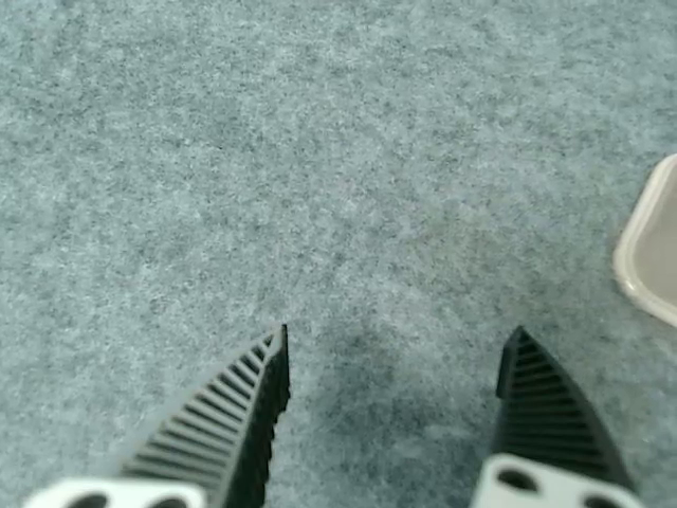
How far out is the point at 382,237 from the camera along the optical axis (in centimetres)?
15.0

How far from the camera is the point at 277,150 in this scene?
0.521ft

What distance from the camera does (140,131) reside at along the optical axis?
0.159 meters

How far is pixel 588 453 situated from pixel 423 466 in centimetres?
6.1

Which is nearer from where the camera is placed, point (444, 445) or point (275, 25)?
point (444, 445)

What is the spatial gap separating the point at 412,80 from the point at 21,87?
13.2 cm

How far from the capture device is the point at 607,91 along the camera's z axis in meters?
0.170

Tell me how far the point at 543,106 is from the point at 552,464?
0.130 metres

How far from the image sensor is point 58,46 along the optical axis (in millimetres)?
168

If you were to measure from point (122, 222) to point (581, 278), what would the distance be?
14.2cm

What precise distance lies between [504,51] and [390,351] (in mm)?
115

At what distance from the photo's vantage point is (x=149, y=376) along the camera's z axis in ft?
0.439

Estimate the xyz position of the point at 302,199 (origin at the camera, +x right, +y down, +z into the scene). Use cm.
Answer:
(-0.9, -1.6, 15.4)

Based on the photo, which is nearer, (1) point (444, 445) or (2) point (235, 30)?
(1) point (444, 445)

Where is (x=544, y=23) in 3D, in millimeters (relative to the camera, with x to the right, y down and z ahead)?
(79, -83, 177)

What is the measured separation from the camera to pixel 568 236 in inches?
6.03

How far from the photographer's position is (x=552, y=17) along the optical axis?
179 millimetres

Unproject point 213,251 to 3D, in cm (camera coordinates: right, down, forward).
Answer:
(-3.5, 0.0, 14.7)

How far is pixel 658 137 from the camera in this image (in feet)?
0.544

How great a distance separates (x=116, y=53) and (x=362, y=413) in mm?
144
